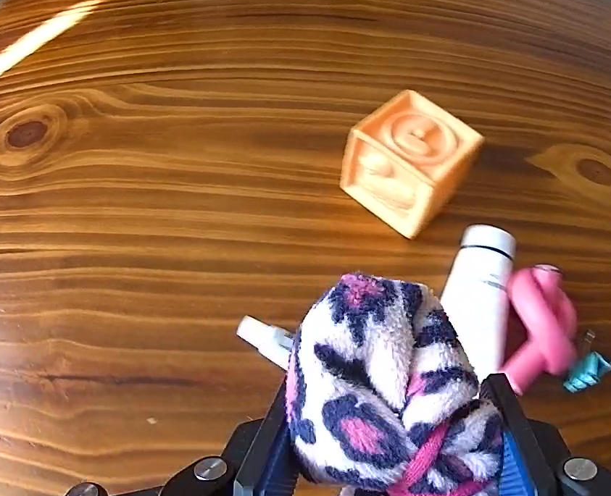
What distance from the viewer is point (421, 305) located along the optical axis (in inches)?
3.84

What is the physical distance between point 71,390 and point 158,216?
0.113 metres

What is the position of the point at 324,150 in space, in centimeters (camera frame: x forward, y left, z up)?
(28.8, -1.1, 6.4)

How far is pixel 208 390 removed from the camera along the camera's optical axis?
213 millimetres

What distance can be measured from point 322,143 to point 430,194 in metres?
0.099

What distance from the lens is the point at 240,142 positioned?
11.41 inches

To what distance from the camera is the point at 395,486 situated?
8.1 cm

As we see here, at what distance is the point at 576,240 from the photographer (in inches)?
10.31

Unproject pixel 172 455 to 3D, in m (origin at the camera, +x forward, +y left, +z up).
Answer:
(0.196, 0.069, -0.099)

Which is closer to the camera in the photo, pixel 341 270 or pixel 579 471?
pixel 579 471

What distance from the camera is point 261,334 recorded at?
0.214 meters

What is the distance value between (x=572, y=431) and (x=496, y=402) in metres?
0.164

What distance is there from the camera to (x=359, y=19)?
14.56 inches

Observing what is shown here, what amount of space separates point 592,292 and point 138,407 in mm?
278

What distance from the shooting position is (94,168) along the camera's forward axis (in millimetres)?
278

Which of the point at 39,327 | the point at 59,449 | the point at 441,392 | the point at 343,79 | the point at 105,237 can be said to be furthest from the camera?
the point at 343,79

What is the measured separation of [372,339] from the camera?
3.51 inches

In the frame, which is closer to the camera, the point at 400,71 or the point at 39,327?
the point at 39,327

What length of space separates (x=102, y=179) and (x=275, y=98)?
0.133 metres

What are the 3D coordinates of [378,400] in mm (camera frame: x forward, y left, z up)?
(85, -14, -31)

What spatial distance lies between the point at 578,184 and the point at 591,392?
160 millimetres

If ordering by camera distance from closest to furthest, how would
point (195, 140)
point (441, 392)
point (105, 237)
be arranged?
point (441, 392)
point (105, 237)
point (195, 140)

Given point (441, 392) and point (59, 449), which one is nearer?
point (441, 392)
